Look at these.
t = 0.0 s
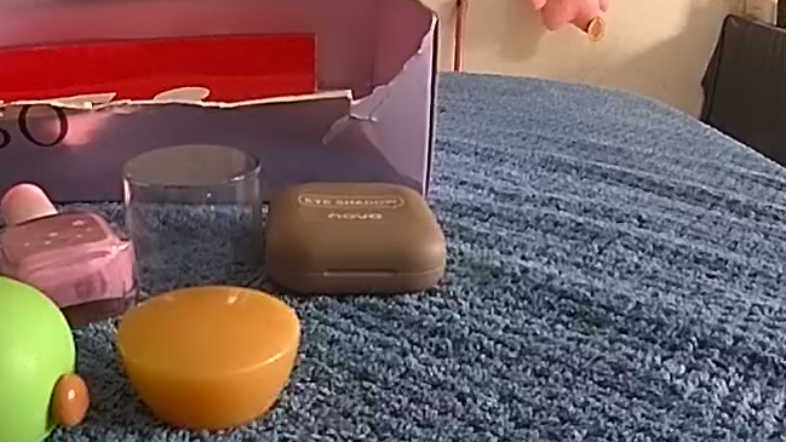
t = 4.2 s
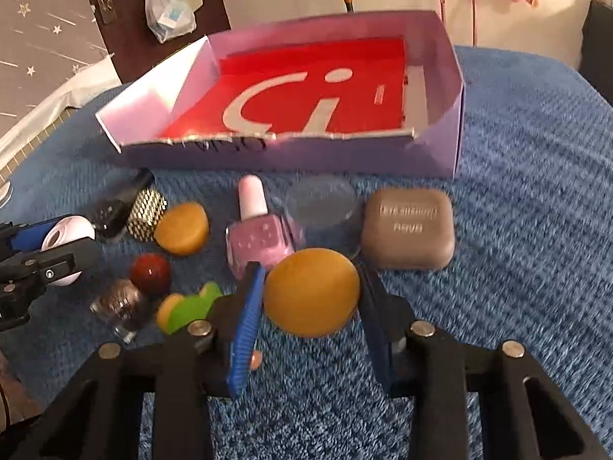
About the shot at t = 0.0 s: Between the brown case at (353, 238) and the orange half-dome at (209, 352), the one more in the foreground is the orange half-dome.
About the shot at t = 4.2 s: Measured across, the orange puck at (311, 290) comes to 33 mm.
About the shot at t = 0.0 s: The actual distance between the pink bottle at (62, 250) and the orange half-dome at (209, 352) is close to 62 mm.
